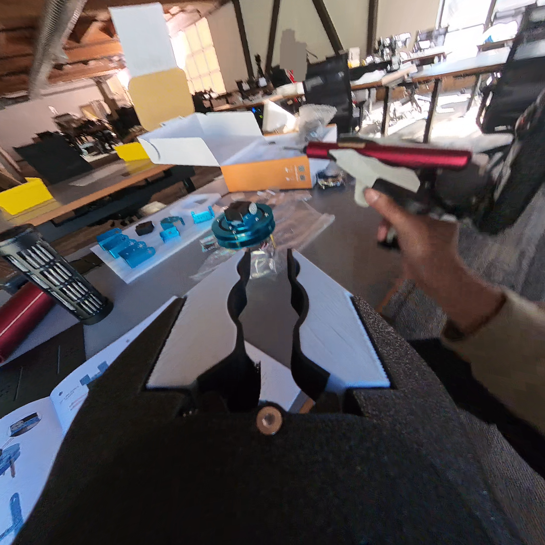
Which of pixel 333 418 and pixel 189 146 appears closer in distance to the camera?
pixel 333 418

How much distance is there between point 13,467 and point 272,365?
11.43 inches

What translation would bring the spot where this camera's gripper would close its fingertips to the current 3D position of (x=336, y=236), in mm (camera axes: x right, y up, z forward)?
(128, 56, 302)

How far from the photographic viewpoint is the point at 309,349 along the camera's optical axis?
7.3 centimetres

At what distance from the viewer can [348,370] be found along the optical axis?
67mm

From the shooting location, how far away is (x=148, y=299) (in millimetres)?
433

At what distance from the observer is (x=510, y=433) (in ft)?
1.01

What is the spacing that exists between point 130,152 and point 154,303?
5.121 feet

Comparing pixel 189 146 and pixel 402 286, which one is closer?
pixel 189 146

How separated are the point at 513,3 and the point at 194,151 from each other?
6559 millimetres

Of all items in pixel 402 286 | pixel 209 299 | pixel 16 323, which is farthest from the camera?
pixel 402 286

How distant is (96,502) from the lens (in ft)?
0.13

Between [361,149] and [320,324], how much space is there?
23.9 centimetres

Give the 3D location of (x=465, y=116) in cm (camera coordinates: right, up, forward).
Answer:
(265.7, 215.3, 315.0)

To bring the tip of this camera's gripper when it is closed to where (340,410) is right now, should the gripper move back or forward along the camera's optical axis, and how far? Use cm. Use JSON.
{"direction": "back", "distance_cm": 9.4}

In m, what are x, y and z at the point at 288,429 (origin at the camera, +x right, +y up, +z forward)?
(0.003, -0.035, 0.051)

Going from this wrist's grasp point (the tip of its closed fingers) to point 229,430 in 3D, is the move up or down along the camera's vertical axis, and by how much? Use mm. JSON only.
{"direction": "down", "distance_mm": 49}

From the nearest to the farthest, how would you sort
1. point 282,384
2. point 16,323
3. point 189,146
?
point 282,384
point 16,323
point 189,146

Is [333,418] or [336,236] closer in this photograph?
[333,418]

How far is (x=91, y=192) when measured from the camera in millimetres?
1125

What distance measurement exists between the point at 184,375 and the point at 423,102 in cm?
536.2

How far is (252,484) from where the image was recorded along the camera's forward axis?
0.139 feet

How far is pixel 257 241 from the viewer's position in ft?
1.35

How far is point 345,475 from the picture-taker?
4.4 centimetres

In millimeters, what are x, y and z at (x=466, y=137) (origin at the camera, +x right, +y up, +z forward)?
(2192, 1528, 2584)

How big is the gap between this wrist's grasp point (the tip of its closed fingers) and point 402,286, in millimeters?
1319
